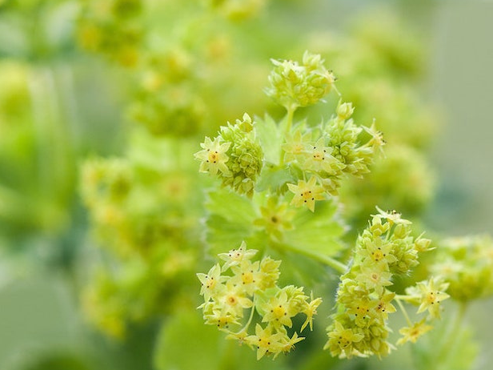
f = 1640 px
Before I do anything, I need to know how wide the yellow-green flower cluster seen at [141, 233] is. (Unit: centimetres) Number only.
1.5
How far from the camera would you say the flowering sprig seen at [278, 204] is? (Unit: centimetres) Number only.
19.4
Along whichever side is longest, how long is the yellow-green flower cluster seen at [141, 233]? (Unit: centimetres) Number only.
2.8
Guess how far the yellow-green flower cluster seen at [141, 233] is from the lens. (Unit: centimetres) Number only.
22.9
